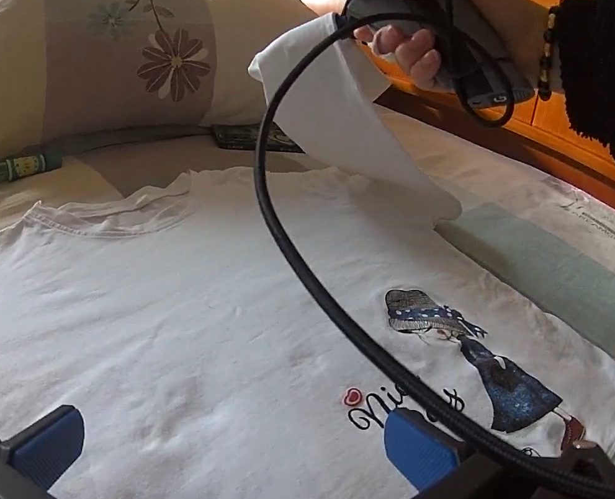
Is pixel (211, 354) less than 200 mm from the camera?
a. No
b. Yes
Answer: a
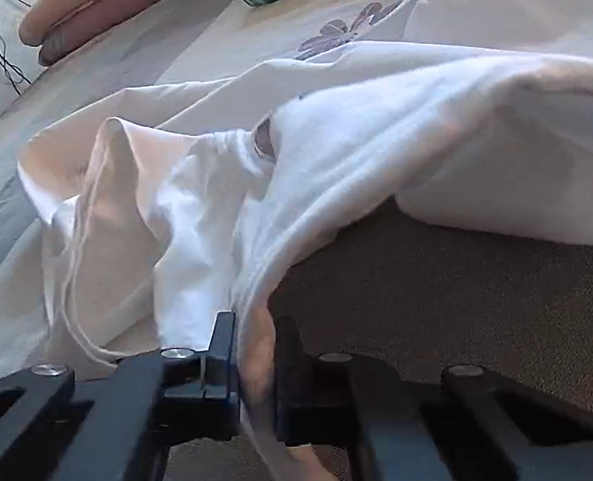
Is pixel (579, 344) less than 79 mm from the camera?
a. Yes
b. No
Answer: b
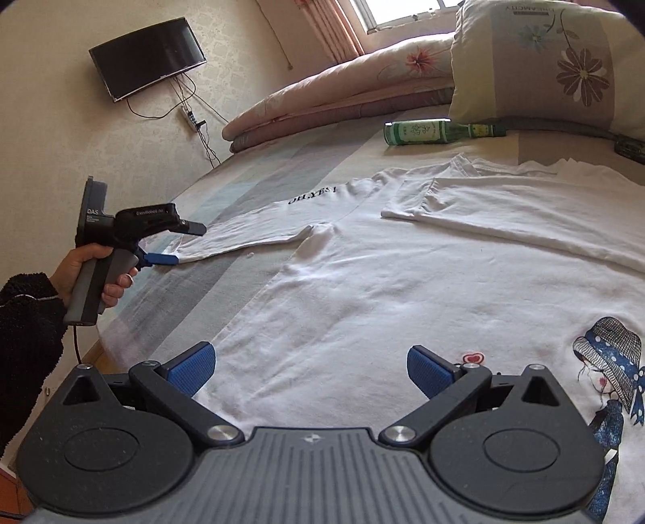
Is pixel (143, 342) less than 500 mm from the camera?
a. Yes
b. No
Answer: a
